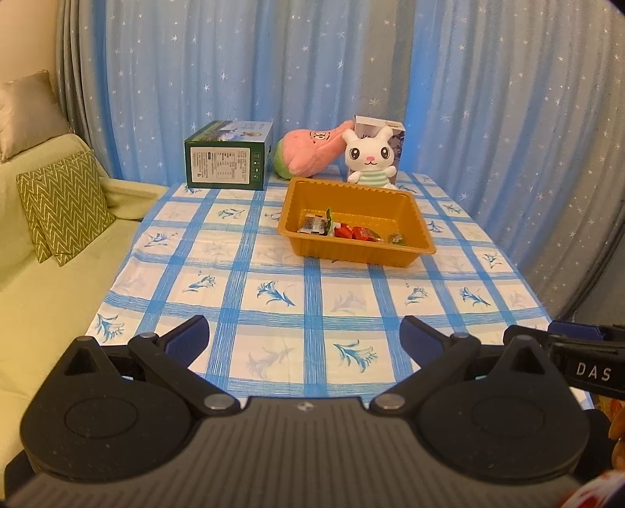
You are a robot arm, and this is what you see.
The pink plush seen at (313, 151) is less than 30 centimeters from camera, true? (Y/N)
N
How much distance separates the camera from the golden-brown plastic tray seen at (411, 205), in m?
Close to 0.599 meters.
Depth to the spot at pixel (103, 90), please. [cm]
Its depth is about 100.4 centimeters.
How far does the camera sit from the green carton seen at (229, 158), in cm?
About 68.5 centimeters.
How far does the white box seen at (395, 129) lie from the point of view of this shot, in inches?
About 27.6 inches from the camera.
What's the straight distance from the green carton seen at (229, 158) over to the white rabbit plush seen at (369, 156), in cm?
Somewhere around 34.7 centimeters.
